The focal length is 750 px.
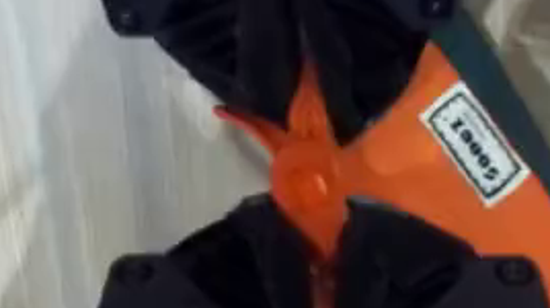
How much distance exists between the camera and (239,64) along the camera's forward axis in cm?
19.9

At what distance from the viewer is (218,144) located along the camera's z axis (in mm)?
319

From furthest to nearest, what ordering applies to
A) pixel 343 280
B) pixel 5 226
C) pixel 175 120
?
1. pixel 5 226
2. pixel 175 120
3. pixel 343 280

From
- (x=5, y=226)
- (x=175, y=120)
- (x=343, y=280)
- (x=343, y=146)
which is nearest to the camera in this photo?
(x=343, y=280)

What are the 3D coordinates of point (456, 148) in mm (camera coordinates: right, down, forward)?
(56, -2, 230)

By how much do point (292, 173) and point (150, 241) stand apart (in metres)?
0.162

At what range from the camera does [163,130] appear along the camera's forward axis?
0.326m

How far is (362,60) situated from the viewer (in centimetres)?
18.8

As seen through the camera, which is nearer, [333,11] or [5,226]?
[333,11]

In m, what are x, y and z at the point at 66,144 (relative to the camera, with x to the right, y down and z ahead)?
(-0.094, -0.004, 0.347)

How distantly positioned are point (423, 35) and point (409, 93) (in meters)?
0.057

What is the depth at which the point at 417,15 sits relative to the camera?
0.534 feet

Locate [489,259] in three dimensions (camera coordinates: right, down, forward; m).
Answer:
(0.047, 0.023, 0.162)

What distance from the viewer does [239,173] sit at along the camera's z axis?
32.0cm

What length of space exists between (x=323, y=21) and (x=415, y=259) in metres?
0.062

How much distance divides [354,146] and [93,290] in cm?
20.2

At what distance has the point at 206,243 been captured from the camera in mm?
175

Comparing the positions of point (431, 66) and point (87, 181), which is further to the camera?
point (87, 181)

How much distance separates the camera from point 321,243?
0.187 m

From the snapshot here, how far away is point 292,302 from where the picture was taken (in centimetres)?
16.5

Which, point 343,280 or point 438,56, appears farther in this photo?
point 438,56

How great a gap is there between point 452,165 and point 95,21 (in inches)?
6.62

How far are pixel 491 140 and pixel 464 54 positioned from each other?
0.031 m
